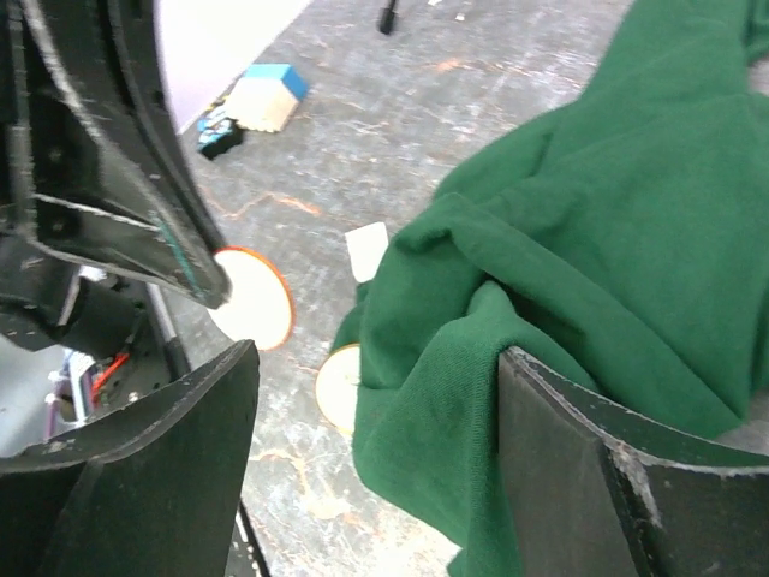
the pale disc at (254, 317) less than 40 millimeters from the end effector fingertips
(yes/no)
Answer:
No.
How far must the arm move sideways so the gripper is aligned with the green garment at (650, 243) in millimeters?
Answer:
From here, 142 millimeters right.
Forward distance along the gripper's pointing direction, fingertips to the green garment in millimeters?
Answer:
104 millimeters in the pointing direction.
